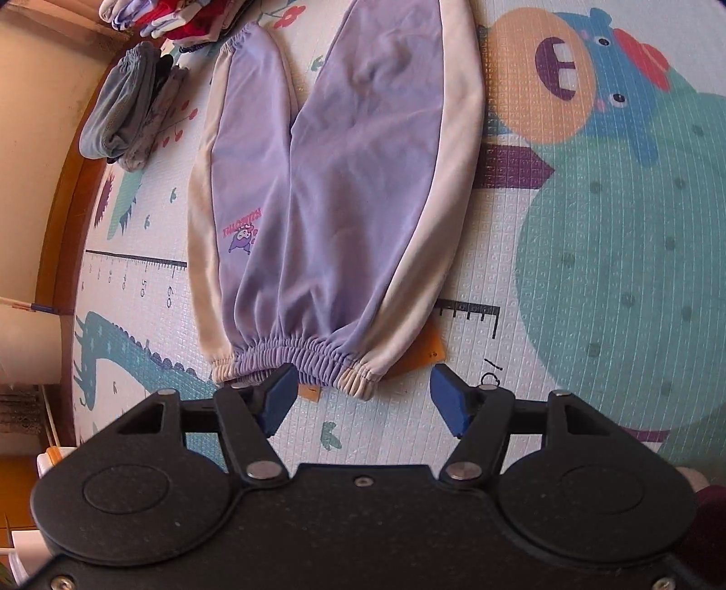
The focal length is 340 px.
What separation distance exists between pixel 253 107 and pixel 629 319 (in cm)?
44.0

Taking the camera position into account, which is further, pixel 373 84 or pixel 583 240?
pixel 373 84

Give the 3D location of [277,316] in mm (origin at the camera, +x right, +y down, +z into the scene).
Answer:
(-74, 19, 280)

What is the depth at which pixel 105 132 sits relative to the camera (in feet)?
1.321

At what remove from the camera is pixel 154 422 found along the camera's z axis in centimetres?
7.7

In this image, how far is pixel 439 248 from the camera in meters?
0.224

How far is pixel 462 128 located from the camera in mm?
223

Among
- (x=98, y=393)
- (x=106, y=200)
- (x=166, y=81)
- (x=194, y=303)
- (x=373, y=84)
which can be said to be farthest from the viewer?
(x=106, y=200)

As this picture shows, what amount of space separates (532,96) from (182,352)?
455mm

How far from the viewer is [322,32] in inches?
13.28

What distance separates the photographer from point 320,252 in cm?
25.9

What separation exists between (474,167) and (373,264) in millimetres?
103

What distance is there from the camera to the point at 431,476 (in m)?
0.059

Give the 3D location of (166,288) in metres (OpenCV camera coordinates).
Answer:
(-0.272, -0.007, 0.409)

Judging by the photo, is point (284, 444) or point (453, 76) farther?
point (284, 444)

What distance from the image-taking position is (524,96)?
21.3 centimetres

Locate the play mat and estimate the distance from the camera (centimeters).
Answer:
(590, 272), 18.3 centimeters

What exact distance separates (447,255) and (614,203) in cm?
12.7

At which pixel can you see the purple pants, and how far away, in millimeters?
(327, 191), 263 millimeters
